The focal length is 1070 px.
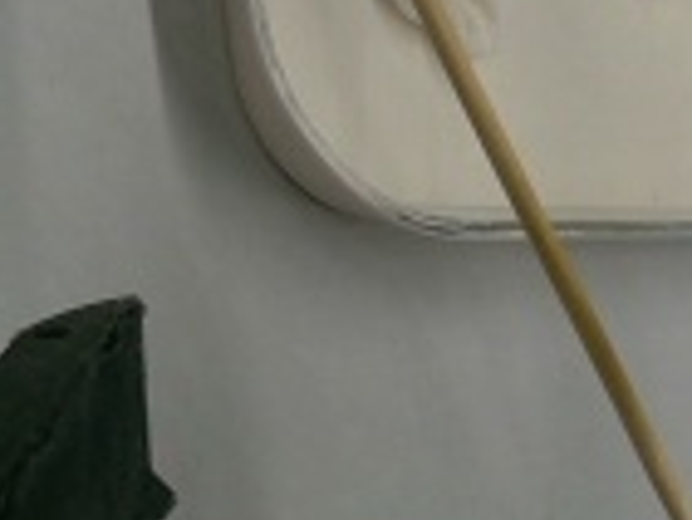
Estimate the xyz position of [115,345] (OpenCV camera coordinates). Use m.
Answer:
(-0.018, 0.007, 0.083)

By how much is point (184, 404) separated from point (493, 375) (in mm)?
58

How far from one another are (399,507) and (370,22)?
7.8 cm

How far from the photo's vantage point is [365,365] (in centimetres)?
16.2

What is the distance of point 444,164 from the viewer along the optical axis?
0.584ft

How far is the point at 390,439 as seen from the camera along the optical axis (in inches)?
6.38

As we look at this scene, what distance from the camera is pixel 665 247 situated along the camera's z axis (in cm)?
21.4

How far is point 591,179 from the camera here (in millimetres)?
200

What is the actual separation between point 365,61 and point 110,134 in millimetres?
47

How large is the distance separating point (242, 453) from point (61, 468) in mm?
75

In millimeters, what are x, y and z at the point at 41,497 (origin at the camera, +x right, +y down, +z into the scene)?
(-19, 15, 68)

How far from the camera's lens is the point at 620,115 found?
0.688 ft

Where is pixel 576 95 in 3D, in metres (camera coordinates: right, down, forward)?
(0.044, -0.031, 0.204)

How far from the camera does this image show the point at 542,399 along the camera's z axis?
0.601ft

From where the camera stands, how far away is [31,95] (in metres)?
0.141

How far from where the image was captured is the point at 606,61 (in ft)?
0.695

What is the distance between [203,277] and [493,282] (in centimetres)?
5.6
